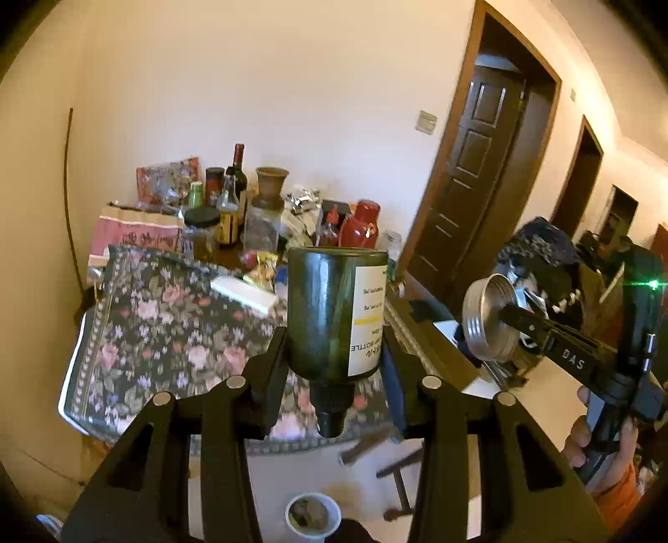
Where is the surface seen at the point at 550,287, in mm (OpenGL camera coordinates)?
(1298, -110, -1133)

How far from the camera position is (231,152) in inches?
29.64

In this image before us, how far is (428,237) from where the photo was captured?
2.048m

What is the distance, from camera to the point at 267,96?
0.676 metres

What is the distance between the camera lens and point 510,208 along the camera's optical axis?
1.374 m

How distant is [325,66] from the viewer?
65.7 cm

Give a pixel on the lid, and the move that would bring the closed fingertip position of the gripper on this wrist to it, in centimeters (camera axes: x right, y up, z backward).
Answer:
[491, 322], offset (13.5, -1.0, -5.7)

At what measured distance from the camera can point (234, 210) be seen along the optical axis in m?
0.649

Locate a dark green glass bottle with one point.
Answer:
(330, 313)

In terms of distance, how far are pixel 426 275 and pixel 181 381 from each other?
205.7cm

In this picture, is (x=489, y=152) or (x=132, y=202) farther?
(x=489, y=152)

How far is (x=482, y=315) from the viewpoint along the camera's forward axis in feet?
0.526

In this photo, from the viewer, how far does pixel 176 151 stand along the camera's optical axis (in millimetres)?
681

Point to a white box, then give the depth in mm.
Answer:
(244, 290), 544 mm

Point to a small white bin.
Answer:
(312, 516)

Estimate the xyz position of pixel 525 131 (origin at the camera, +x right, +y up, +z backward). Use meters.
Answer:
(1.234, 0.889, -1.130)

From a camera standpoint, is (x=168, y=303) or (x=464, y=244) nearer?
(x=168, y=303)

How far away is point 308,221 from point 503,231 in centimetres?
137.2

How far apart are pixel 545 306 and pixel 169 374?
1.673 m

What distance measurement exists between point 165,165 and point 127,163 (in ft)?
0.544

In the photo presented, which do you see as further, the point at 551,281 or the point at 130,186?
the point at 551,281
